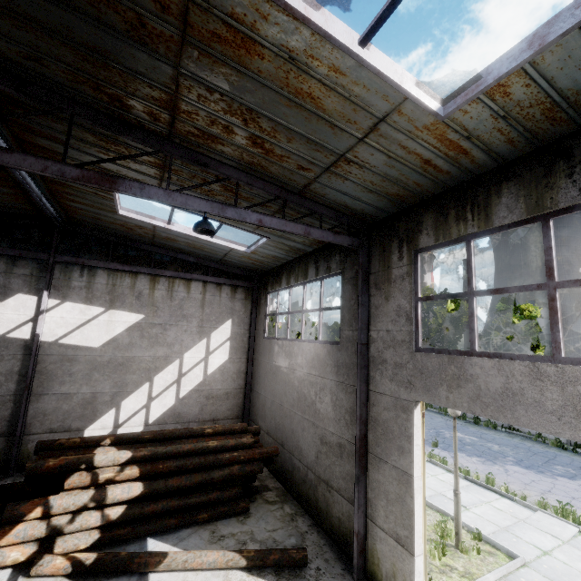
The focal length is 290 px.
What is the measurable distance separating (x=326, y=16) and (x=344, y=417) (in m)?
7.54

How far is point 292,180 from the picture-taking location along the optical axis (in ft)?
19.7

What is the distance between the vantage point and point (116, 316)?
37.5 feet

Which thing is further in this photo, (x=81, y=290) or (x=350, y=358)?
(x=81, y=290)

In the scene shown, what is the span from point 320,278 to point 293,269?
1.93 m

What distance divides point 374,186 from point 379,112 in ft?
6.01

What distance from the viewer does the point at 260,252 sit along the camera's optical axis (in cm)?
1098

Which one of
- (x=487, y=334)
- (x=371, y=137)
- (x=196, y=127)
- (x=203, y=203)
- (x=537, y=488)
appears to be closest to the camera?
(x=371, y=137)

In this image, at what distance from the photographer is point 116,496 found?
6.91 meters

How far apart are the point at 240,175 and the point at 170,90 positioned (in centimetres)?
191

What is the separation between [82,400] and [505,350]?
24422 millimetres

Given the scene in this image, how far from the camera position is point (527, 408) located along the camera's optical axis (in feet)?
13.1

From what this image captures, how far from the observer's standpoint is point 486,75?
11.4 feet

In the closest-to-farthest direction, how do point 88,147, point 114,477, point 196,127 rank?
point 196,127, point 88,147, point 114,477

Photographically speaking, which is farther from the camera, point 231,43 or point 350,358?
point 350,358

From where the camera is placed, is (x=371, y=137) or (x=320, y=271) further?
(x=320, y=271)

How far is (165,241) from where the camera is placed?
450 inches

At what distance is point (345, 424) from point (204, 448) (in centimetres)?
417

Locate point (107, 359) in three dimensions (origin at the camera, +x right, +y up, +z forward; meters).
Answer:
(-7.02, -2.63, 11.14)

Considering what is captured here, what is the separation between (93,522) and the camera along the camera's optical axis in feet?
21.5

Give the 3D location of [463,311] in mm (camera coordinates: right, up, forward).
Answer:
(16027, -1977, 26922)

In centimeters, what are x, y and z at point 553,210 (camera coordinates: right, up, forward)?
(366, 112, 404)

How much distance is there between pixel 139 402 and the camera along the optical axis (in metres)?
11.5
